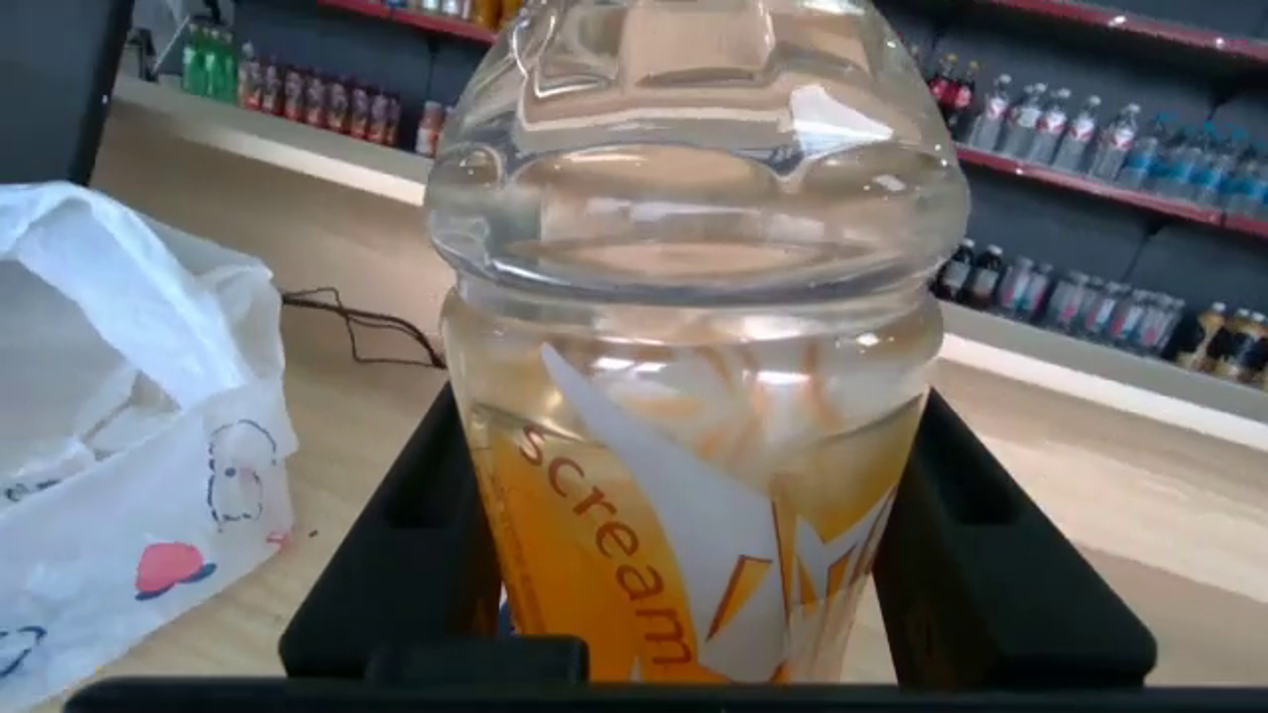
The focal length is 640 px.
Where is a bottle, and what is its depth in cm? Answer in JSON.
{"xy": [1080, 129], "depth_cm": 153.7}
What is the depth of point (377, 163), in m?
0.563
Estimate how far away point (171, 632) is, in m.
0.291
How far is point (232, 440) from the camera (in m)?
0.331
